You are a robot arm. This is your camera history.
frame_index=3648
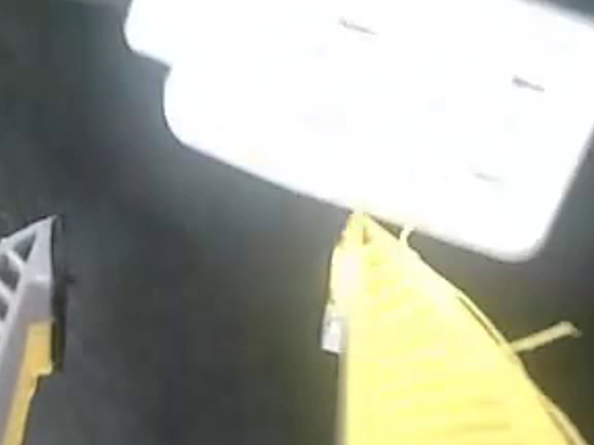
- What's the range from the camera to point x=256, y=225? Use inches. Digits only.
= 5.4
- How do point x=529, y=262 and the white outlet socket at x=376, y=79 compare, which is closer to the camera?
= white outlet socket at x=376, y=79
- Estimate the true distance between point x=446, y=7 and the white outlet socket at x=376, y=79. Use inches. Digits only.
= 0.5
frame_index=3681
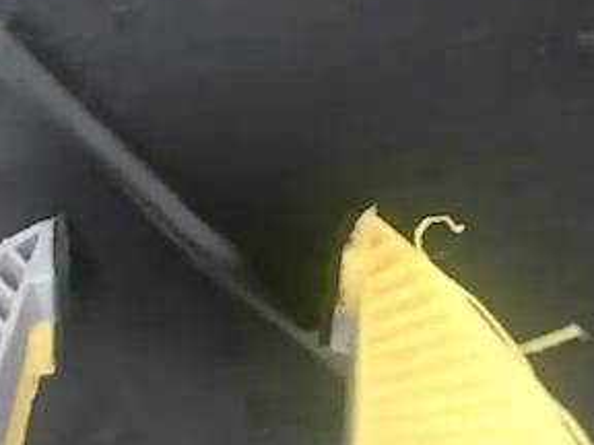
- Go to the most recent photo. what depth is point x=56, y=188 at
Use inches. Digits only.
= 4.3
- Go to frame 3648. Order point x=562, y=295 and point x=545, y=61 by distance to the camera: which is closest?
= point x=545, y=61
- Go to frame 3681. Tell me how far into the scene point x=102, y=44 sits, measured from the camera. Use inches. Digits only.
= 4.0
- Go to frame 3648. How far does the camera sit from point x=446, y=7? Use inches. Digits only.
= 4.9
